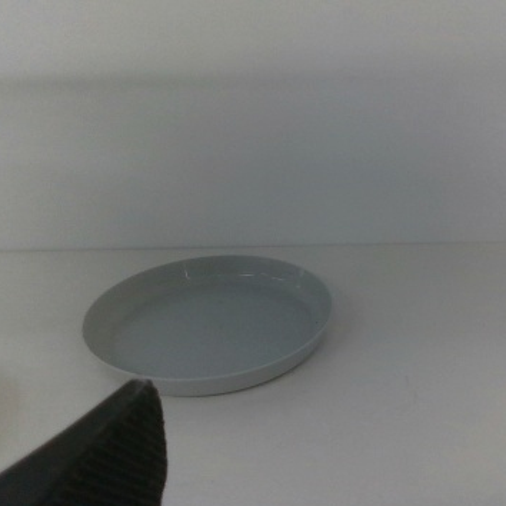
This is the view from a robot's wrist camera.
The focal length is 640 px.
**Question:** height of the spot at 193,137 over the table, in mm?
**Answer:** about 114 millimeters

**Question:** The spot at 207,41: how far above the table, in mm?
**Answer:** about 199 millimeters

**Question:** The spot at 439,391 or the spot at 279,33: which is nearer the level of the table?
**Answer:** the spot at 439,391

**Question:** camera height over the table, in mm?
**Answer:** about 257 millimeters

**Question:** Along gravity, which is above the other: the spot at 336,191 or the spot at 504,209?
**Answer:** the spot at 336,191

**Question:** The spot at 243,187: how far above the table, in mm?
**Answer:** about 64 millimeters

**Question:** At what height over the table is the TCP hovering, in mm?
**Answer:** about 179 millimeters

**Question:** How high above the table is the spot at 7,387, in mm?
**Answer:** about 0 millimeters

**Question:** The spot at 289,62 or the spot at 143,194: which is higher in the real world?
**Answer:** the spot at 289,62

